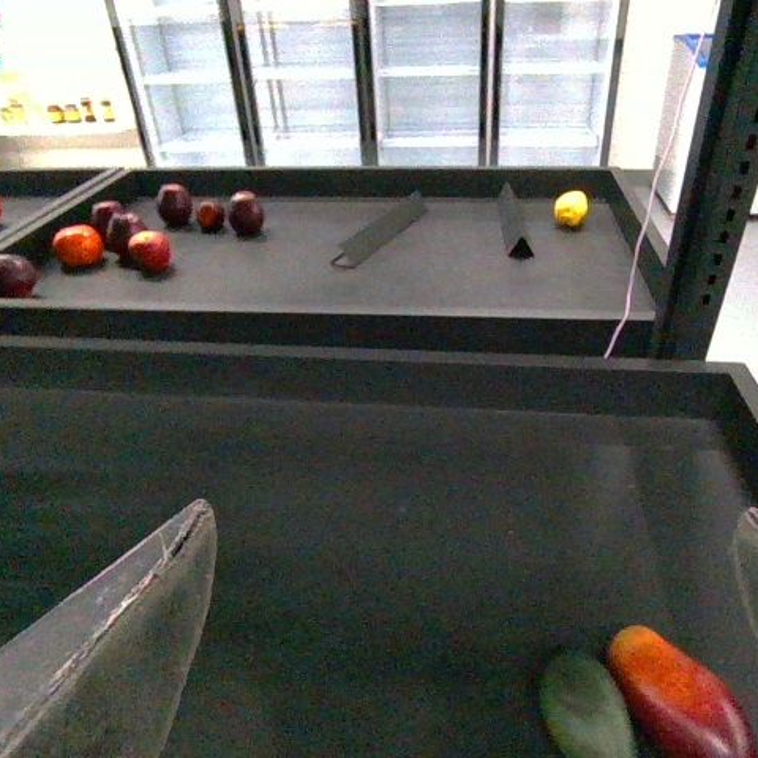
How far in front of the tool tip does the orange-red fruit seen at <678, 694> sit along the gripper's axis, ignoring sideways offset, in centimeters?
Roughly 20.4 centimeters
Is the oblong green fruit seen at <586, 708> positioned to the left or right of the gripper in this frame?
Right
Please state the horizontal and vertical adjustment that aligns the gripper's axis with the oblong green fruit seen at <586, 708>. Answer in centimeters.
Right: 10.9 centimeters, then down: 35.2 centimeters
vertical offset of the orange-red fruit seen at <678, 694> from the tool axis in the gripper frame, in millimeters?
Down: 348 millimeters
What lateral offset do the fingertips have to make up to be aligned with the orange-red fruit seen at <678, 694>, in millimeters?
Right: 177 millimeters
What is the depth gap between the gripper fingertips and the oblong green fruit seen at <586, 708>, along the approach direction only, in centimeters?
Roughly 19.6 centimeters
